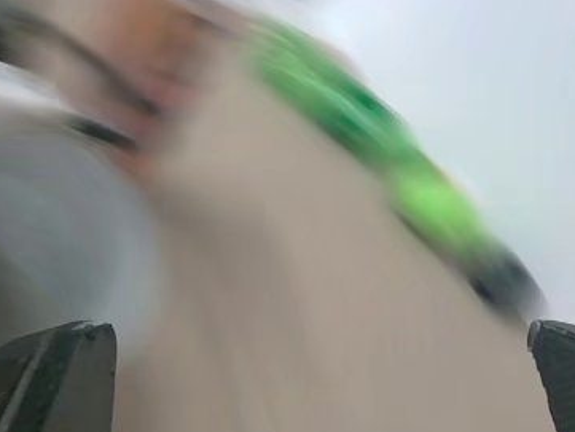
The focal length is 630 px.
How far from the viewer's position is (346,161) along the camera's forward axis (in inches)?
26.34

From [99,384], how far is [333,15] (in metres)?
0.879

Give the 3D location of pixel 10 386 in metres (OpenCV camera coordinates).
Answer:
(-0.031, 0.019, 0.067)

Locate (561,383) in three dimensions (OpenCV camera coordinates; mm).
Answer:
(42, 25, 94)

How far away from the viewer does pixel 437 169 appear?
2.347ft

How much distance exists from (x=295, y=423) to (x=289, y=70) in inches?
16.28

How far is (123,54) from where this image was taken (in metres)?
0.350

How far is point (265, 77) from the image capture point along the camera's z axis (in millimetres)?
675

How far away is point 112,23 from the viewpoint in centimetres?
35.0

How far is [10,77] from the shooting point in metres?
0.201

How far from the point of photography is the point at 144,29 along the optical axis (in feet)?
1.119

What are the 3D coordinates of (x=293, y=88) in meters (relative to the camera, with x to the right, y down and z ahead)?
(0.006, -0.131, 0.667)

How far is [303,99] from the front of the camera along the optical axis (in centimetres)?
67.0

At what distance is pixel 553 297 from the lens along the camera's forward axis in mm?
612
